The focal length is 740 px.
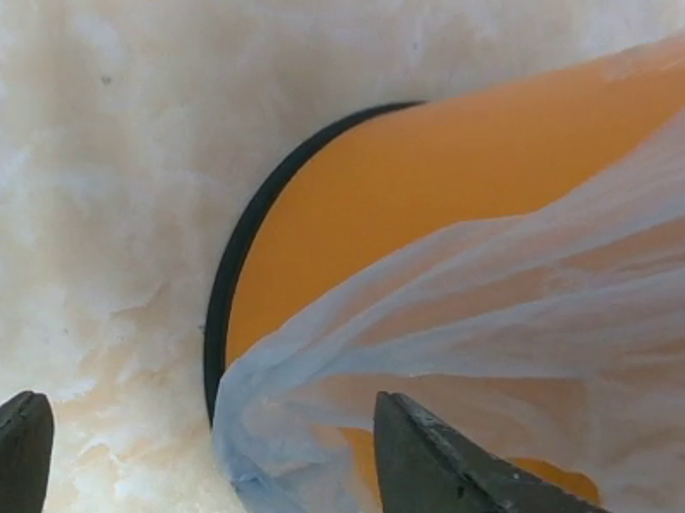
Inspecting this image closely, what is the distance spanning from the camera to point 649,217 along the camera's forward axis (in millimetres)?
139

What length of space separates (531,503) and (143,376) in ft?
0.727

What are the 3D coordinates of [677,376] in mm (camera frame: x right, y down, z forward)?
(55, 21, 135)

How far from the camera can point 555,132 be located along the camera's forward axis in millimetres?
198

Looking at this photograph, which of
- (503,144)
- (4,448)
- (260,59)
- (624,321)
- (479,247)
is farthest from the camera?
(260,59)

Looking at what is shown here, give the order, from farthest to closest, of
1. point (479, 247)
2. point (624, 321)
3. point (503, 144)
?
point (503, 144) → point (479, 247) → point (624, 321)

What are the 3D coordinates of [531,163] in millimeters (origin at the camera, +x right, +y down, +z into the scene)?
(45, -22, 196)

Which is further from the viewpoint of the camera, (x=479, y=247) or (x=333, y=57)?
(x=333, y=57)

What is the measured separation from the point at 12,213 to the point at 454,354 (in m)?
0.184

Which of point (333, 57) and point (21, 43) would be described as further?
point (333, 57)

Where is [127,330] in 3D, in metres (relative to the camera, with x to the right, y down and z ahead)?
(-0.088, 0.030, 0.292)

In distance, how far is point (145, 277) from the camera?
0.296 m

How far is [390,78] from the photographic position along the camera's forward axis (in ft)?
1.190

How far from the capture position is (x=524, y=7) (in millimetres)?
408

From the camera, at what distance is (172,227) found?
0.303 meters

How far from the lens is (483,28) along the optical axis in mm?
393

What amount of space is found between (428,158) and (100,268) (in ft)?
0.444

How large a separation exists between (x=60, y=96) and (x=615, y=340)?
221mm

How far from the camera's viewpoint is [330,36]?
344 mm

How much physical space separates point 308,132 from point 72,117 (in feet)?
0.346

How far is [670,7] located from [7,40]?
370 mm

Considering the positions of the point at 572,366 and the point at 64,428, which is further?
the point at 64,428

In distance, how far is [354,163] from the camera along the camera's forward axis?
0.276 m
